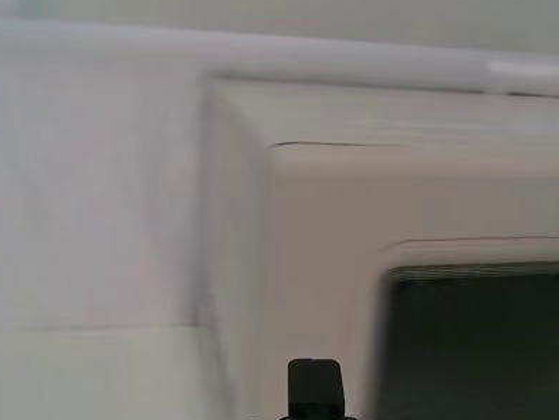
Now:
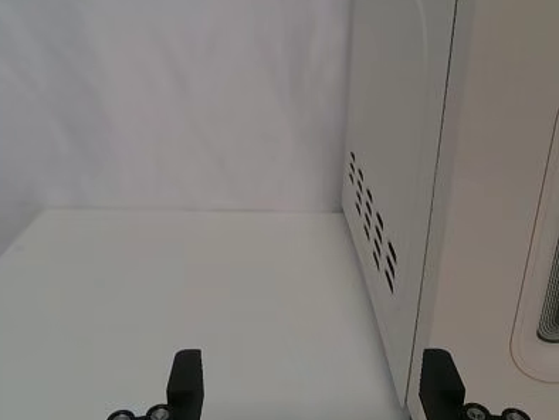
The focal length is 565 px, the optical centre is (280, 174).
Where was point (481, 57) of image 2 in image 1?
[286, 244]
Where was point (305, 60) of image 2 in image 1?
[163, 181]
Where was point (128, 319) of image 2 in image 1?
out of view
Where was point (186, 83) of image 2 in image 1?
[43, 203]
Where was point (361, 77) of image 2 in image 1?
[213, 204]
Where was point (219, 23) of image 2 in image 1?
[77, 147]
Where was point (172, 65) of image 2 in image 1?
[28, 187]
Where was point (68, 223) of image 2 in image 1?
out of view
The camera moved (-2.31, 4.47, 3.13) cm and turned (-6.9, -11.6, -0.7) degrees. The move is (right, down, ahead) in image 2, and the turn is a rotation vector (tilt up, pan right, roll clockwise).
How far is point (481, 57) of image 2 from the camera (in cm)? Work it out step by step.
Match in image 1: (286, 244)
Lens distortion: small
Without the rotation = (286, 244) rotated by (6.9, 11.6, 0.7) degrees = (401, 177)
Shift in y = 177 - 57 = 120 px
Pixels from centre = 177 - 174 = 3 px
Depth = (focal length * move down - pixels from centre * move ahead) / shift = (565 * 4.47 - 3 * 3.13) / 120 = (2525.55 - 9.39) / 120 = 2516.16 / 120 = 21.0 cm
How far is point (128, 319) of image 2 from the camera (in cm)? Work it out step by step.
Match in image 1: out of view, so can't triangulate
Depth: about 39.8 cm
